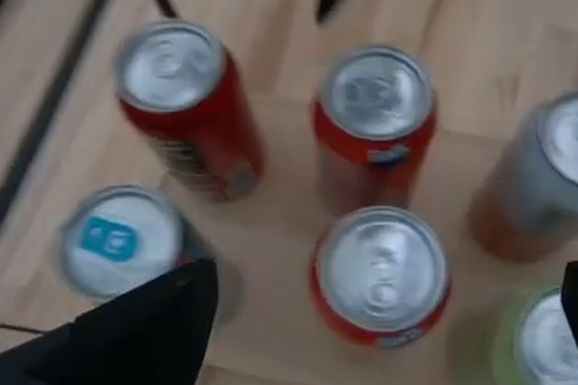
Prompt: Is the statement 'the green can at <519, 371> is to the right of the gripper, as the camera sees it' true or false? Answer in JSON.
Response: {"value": "true"}

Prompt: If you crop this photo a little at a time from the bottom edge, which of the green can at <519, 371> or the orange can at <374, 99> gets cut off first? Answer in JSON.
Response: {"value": "the green can"}

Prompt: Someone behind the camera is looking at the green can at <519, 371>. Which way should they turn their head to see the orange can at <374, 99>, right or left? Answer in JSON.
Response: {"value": "left"}

